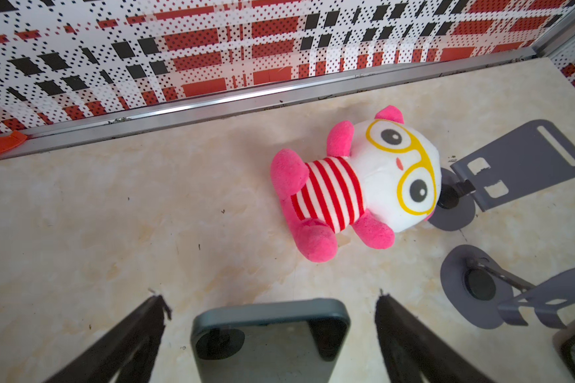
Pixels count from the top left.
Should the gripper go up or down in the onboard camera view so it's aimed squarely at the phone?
Down.
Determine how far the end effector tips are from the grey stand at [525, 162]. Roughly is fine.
29 cm.
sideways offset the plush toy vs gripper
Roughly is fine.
Right by 9 cm.
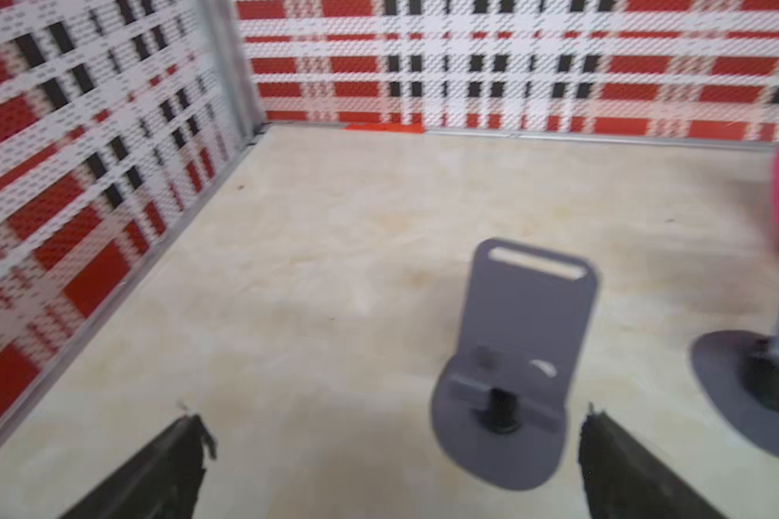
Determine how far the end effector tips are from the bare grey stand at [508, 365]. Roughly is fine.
12 cm.
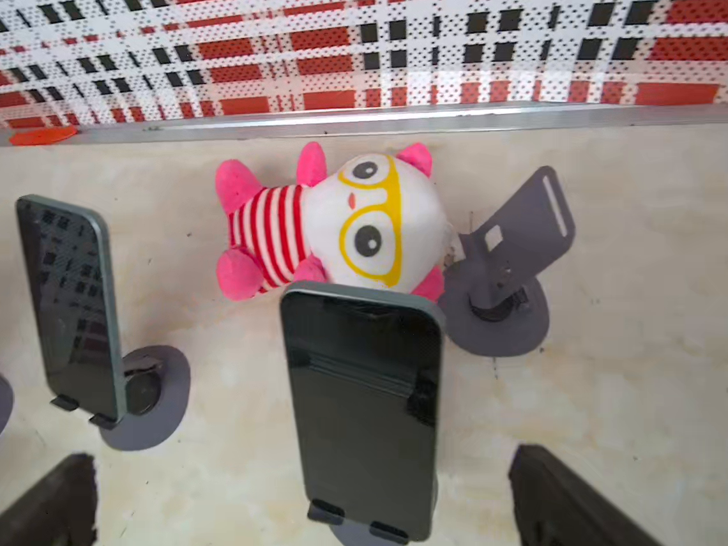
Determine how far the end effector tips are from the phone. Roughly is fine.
12 cm.
